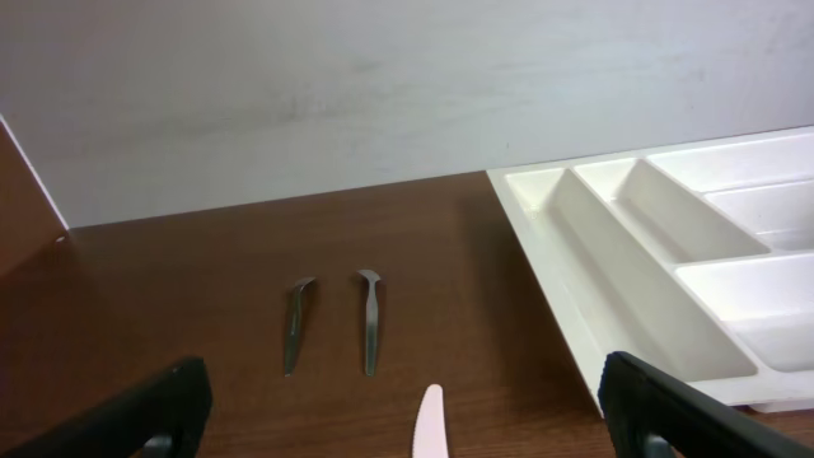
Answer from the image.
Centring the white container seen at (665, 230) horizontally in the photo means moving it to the left.
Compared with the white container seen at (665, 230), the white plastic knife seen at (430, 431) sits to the left in the photo.
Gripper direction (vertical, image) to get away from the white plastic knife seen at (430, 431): up.
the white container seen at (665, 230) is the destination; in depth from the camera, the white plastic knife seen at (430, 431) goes farther
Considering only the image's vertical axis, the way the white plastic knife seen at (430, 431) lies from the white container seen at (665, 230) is down.
